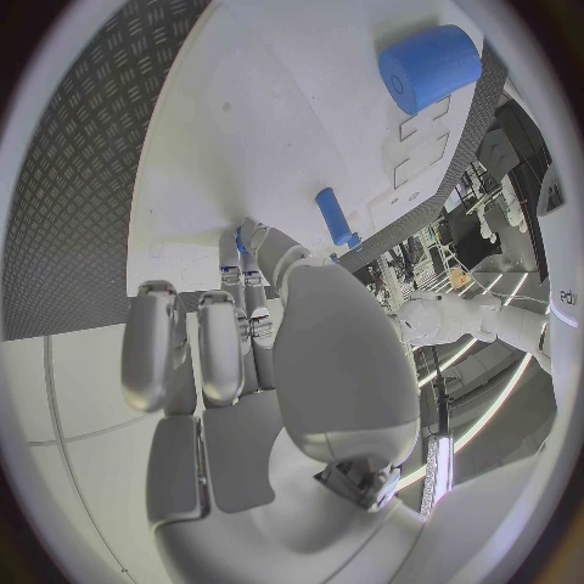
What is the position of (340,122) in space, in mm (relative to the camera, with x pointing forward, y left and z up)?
(79, -34, 86)

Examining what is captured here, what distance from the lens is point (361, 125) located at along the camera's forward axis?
0.083m

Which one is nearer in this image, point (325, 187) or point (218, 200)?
point (218, 200)

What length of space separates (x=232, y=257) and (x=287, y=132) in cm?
8.3

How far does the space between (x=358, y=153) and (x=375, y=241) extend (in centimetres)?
35.1

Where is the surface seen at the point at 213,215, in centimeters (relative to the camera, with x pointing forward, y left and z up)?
(10.9, 5.3, 4.4)

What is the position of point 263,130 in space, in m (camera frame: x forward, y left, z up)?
(0.069, 0.012, 0.067)

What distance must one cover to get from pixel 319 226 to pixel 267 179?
0.113 meters

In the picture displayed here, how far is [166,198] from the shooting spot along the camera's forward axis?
7.6 centimetres

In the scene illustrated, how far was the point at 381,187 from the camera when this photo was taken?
16.3 cm

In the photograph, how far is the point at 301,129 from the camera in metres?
0.075

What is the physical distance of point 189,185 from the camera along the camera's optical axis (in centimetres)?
7.7

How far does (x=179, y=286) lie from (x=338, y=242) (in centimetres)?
18.8

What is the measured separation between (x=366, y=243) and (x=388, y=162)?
11.88 inches

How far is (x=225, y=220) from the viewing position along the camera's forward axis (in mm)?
120

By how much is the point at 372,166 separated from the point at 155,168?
172 millimetres

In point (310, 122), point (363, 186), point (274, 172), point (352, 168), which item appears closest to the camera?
point (310, 122)

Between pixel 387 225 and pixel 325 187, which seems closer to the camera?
pixel 325 187

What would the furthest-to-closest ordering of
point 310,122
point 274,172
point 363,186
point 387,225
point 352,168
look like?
point 387,225, point 363,186, point 352,168, point 274,172, point 310,122

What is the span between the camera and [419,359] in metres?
2.606

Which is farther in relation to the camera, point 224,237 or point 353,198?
point 353,198

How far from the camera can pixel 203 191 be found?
86mm

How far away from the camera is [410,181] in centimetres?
16.2
